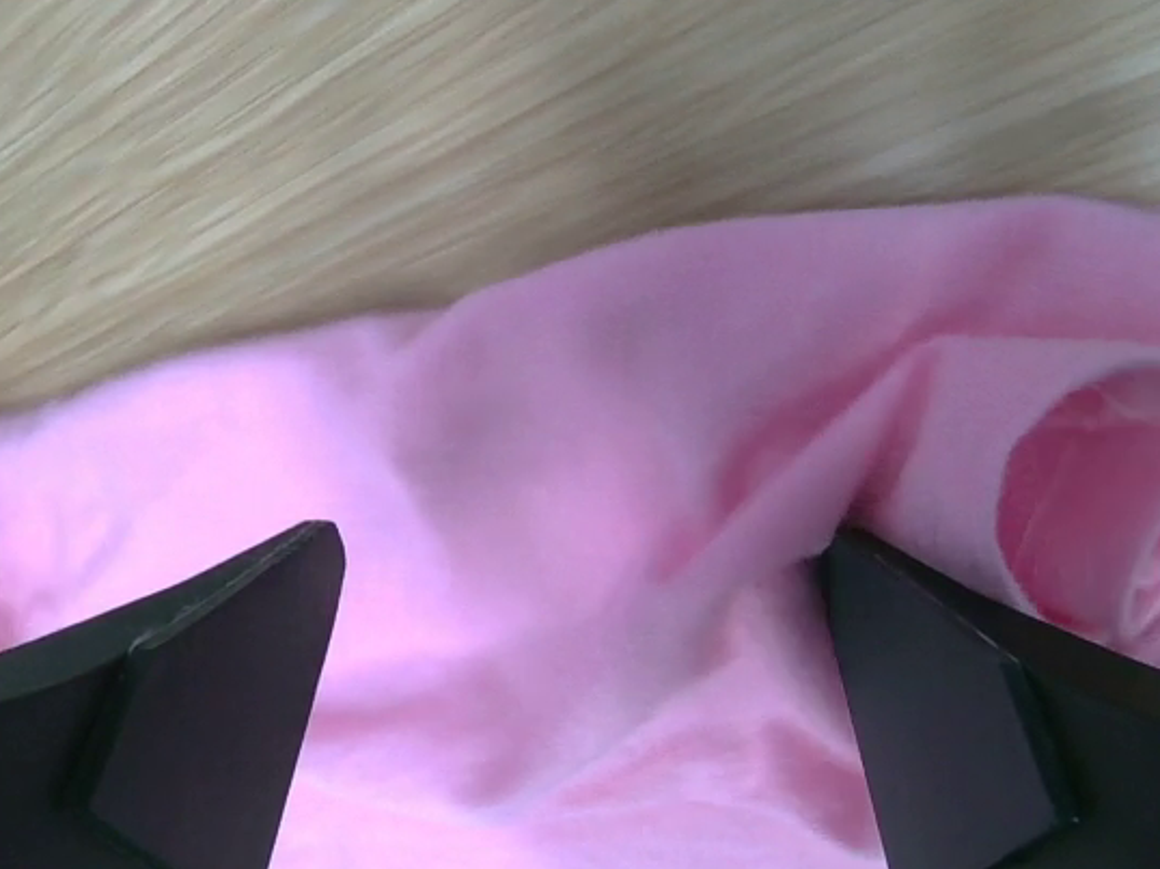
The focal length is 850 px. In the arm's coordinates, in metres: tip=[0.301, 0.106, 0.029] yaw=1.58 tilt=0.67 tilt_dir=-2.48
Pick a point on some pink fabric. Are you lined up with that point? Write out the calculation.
Pink fabric: at (581, 757)
Going straight down, the gripper lands at: (617, 514)
Gap right in the picture ≈ -0.003 m
Gap up in the picture ≈ -0.053 m
Picture right, in the arm's axes = (cos(yaw), sin(yaw)) = (cos(1.58), sin(1.58)) = (-0.009, 1.000)
Picture up, in the arm's axes = (-sin(yaw), cos(yaw)) = (-1.000, -0.009)
Move = gap right × picture right + gap up × picture up = -0.003 × (-0.009, 1.000) + (-0.053) × (-1.000, -0.009) = (0.053, -0.003) m
Target = tip + move = (0.301, 0.106) + (0.053, -0.003) = (0.354, 0.103) m
Length of the move = √(0.053² + (-0.003)²) = 0.053 m
Lined up (within 0.02 m)? 0.053 ≥ 0.02, so no
